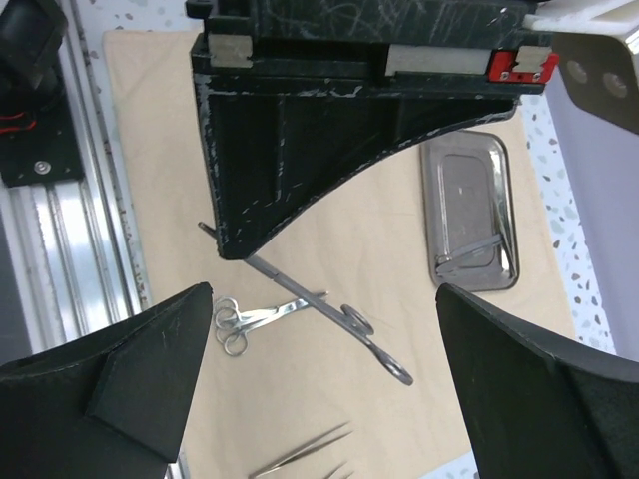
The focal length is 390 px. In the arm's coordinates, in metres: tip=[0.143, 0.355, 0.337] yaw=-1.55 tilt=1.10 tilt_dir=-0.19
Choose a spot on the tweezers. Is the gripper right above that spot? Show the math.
Tweezers: at (314, 444)
Spot straight below the gripper: (220, 308)
Gap right in the picture ≈ 0.115 m
Gap up in the picture ≈ -0.159 m
Picture right, in the arm's axes = (cos(yaw), sin(yaw)) = (cos(-1.55), sin(-1.55)) = (0.021, -1.000)
Picture up, in the arm's axes = (-sin(yaw), cos(yaw)) = (1.000, 0.021)
Move = gap right · picture right + gap up · picture up = 0.115 · (0.021, -1.000) + (-0.159) · (1.000, 0.021) = (-0.157, -0.118) m
Target = tip + move = (0.143, 0.355) + (-0.157, -0.118) = (-0.014, 0.237) m
Length of the move = √((-0.157)² + (-0.118)²) = 0.196 m
Lined up (within 0.02 m)? 0.196 ≥ 0.02, so no
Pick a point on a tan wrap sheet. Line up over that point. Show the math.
Tan wrap sheet: at (305, 379)
Spot straight below the gripper: (220, 308)
Gap right in the picture ≈ 0.102 m
Gap up in the picture ≈ -0.084 m
Picture right, in the arm's axes = (cos(yaw), sin(yaw)) = (cos(-1.55), sin(-1.55)) = (0.021, -1.000)
Picture up, in the arm's axes = (-sin(yaw), cos(yaw)) = (1.000, 0.021)
Move = gap right · picture right + gap up · picture up = 0.102 · (0.021, -1.000) + (-0.084) · (1.000, 0.021) = (-0.082, -0.104) m
Target = tip + move = (0.143, 0.355) + (-0.082, -0.104) = (0.061, 0.251) m
Length of the move = √((-0.082)² + (-0.104)²) = 0.132 m
Already lined up (within 0.02 m)? 0.132 ≥ 0.02, so no
